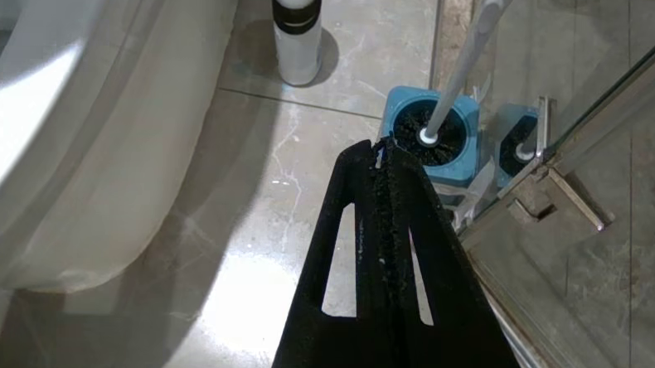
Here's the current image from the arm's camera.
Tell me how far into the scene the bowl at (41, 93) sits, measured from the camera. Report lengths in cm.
32.1 cm, roughly.

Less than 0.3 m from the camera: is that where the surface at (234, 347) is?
no

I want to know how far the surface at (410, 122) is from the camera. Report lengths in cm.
Depth: 59.4 cm.

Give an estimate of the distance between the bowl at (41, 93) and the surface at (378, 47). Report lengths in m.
Close to 0.566 m.

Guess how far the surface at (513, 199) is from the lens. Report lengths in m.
The depth is 0.456 m.

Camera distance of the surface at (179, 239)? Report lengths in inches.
Approximately 27.4 in.

